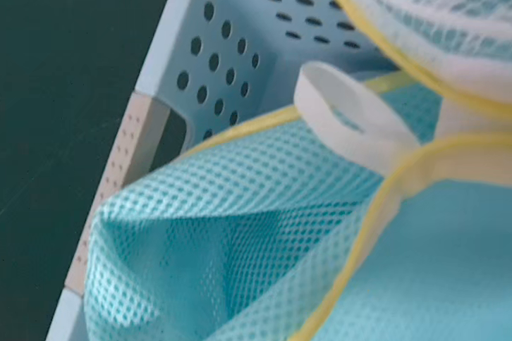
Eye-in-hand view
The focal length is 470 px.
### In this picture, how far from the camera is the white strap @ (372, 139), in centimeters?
12.5 centimeters

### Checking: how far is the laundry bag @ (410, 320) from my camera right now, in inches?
5.9 inches

